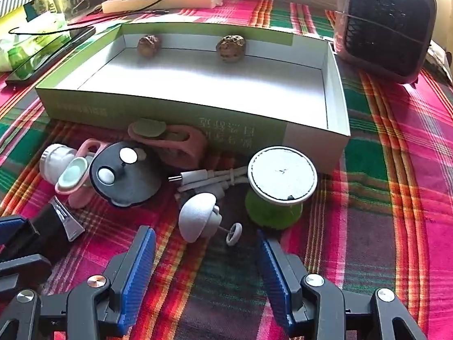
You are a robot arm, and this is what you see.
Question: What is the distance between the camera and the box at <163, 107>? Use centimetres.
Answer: Approx. 14.9 cm.

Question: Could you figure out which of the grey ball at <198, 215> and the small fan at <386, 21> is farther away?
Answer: The small fan.

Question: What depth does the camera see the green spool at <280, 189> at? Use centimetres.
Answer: Approx. 10.9 cm.

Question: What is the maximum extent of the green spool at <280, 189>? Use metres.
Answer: Approx. 0.043 m.

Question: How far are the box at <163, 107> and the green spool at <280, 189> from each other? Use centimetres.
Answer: Approx. 8.5 cm.

